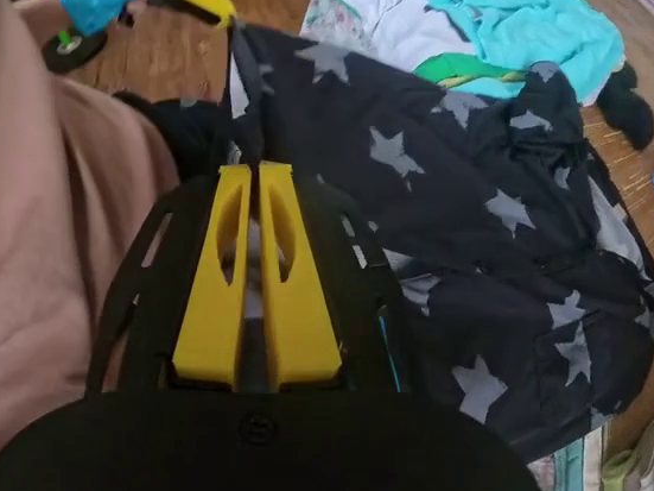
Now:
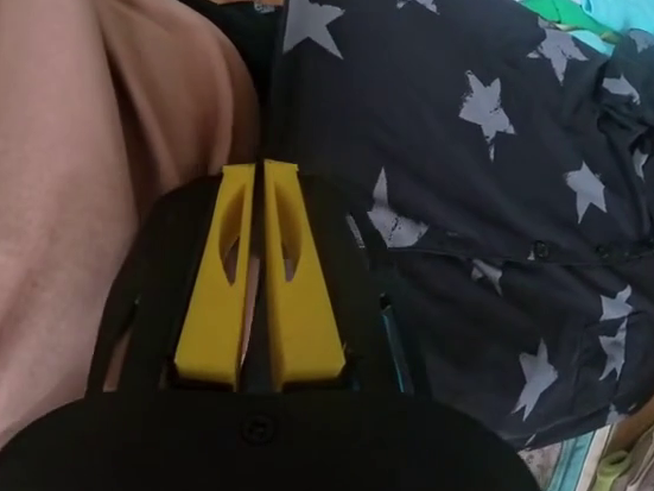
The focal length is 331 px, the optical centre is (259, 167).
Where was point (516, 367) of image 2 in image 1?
[452, 381]
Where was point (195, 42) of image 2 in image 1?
[127, 131]
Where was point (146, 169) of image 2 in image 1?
[86, 211]
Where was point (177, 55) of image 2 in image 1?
[113, 140]
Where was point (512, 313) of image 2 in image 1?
[438, 331]
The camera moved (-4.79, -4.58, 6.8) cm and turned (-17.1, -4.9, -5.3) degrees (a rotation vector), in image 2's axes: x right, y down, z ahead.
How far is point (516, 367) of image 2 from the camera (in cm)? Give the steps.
Match in image 1: (452, 381)
Lens distortion: too large to triangulate
Depth ~ 23.0 cm
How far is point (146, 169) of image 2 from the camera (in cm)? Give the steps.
Match in image 1: (86, 211)
Lens distortion: too large to triangulate
Depth ~ 15.1 cm
